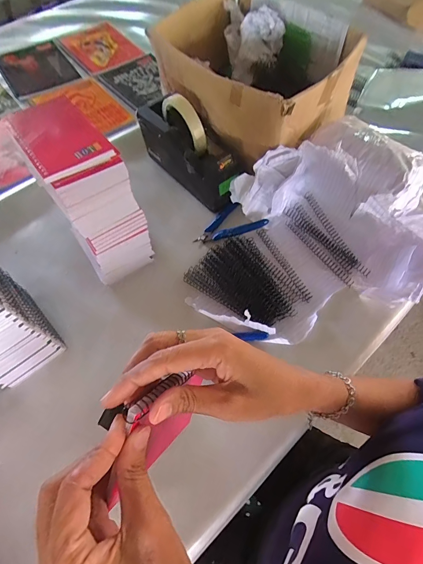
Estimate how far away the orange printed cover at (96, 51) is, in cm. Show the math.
Edge pixels: (59, 40), (144, 53)
True span ~ 21.2 cm
Apparent span = sqrt((144 - 59)**2 + (53 - 40)**2) = 86 px
Focal length ~ 310 px
Depth = focal length * true span / apparent span = 310 * 21.2 / 86 = 76.4 cm
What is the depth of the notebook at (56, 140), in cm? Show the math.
Edge pixels: (29, 168), (106, 137)
True span ~ 9.4 cm
Apparent span = sqrt((106 - 29)**2 + (168 - 137)**2) = 83 px
Depth = focal length * true span / apparent span = 310 * 9.4 / 83 = 35.1 cm
